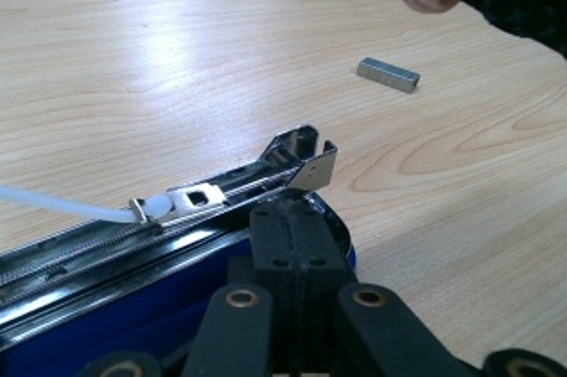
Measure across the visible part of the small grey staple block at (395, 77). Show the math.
Actual size: about 3.6 cm
Endpoints: (360, 65), (416, 84)
Size in the image = sqrt((416 - 360)^2 + (84 - 65)^2) = 59 px
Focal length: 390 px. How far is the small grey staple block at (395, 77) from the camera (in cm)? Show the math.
Distance from the camera = focal length * actual size / size in the image = 390 * 3.6 / 59 = 23.8 cm
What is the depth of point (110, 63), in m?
0.237
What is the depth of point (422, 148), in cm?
19.0
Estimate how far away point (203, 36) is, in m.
0.276
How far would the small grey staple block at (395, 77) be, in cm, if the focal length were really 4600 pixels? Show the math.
Distance from the camera = focal length * actual size / size in the image = 4600 * 3.6 / 59 = 280.7 cm
